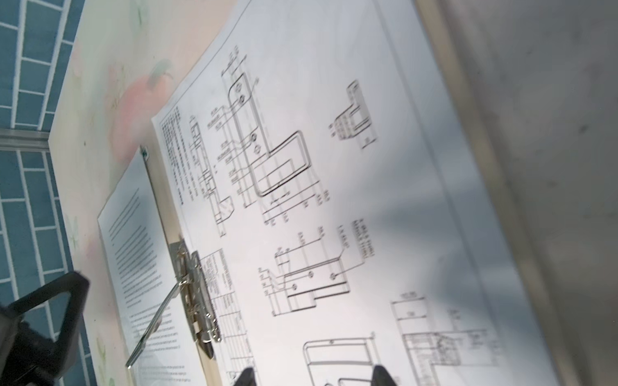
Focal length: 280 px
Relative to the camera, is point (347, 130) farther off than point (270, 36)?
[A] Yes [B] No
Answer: B
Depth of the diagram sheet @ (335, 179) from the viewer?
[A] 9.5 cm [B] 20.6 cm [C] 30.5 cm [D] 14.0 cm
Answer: D
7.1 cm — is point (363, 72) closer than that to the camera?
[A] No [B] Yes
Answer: A
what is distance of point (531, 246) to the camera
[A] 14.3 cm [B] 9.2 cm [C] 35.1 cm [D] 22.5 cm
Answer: B
